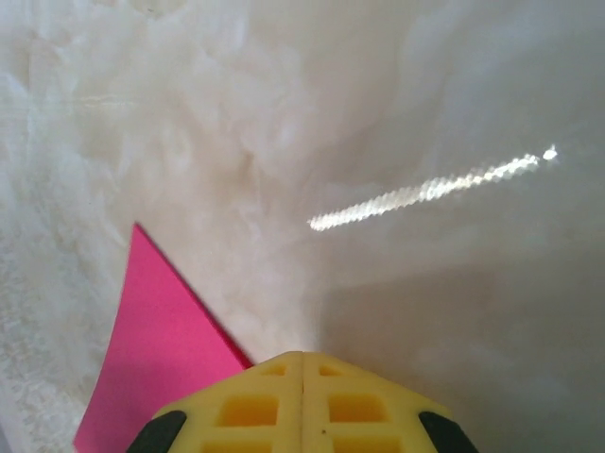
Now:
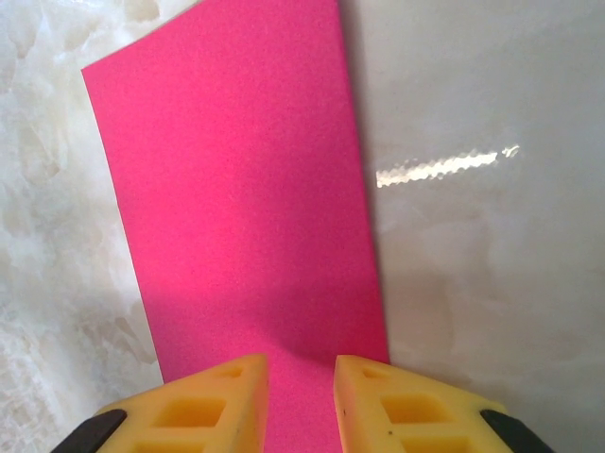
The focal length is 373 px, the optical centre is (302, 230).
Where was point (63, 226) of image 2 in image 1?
[39, 326]
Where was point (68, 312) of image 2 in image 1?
[50, 378]
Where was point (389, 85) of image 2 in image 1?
[121, 286]
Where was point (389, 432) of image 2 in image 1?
on the gripper
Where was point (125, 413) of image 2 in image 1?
on the gripper
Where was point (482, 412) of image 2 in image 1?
on the gripper
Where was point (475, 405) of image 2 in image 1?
on the gripper
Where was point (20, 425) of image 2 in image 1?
out of view
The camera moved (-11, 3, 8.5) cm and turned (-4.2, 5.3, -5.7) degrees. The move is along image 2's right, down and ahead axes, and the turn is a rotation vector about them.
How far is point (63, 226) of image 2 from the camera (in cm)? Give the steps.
Match in image 1: (39, 326)
Lens distortion: small
With the camera's turn undone = (39, 326) rotated by (4.2, -5.3, 5.7) degrees = (-20, 274)
Disparity in x = -20 − 63 = -83 px
Pixels from centre = -20 − 302 = -322 px
Depth = (focal length × move right − pixels from centre × move ahead) ÷ disparity = (373 × (-11) − (-322) × 8.5) ÷ (-83) = (-4103 − (-2737)) ÷ (-83) = -1366 ÷ (-83) = 16.5 cm
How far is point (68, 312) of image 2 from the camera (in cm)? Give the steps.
Match in image 1: (50, 378)
Lens distortion: small
With the camera's turn undone = (50, 378) rotated by (4.2, -5.3, 5.7) degrees = (-10, 328)
Disparity in x = -10 − 68 = -78 px
Pixels from centre = -10 − 302 = -312 px
Depth = (focal length × move right − pixels from centre × move ahead) ÷ disparity = (373 × (-11) − (-312) × 8.5) ÷ (-78) = (-4103 − (-2652)) ÷ (-78) = -1451 ÷ (-78) = 18.6 cm
